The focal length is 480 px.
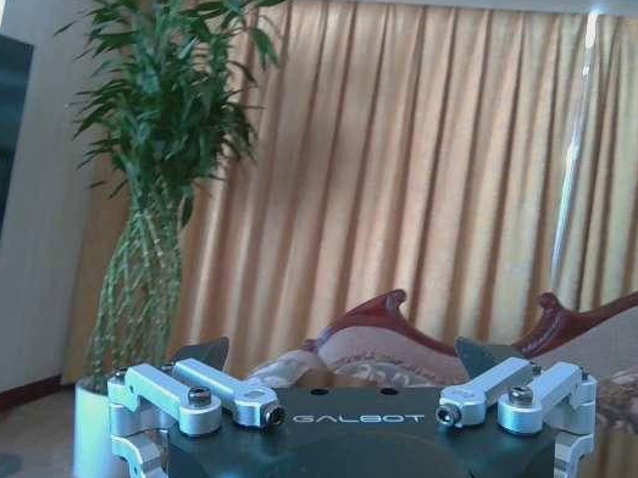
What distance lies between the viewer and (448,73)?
2.43m

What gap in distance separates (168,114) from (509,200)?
5.280 feet

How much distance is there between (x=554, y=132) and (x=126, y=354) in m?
2.19

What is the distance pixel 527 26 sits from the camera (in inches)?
93.23

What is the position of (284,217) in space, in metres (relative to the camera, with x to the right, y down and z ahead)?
(-0.180, -0.113, 2.542)

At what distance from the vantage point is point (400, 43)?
2.48 metres

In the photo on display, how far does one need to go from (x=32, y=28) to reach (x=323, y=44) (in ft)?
4.56

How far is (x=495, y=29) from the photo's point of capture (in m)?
2.40

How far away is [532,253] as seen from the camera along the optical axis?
2.28 m

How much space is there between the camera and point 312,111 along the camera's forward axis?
8.339ft

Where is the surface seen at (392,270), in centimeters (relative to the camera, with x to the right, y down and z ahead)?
(37.1, 15.7, 243.8)

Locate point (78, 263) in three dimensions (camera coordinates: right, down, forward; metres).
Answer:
(-1.351, 0.140, 2.688)

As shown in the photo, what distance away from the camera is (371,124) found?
2493mm

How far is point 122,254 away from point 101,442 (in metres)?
0.70

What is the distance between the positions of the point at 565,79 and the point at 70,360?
300.1 centimetres

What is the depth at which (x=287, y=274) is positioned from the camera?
2.54 m

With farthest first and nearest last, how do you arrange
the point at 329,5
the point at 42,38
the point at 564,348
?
the point at 329,5 > the point at 42,38 > the point at 564,348

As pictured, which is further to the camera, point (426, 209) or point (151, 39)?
point (426, 209)

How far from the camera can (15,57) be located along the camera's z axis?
1856mm

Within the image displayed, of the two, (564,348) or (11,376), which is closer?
(564,348)

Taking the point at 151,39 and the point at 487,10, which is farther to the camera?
the point at 487,10

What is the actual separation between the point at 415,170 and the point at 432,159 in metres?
0.10

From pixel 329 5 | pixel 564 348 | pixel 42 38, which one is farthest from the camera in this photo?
pixel 329 5
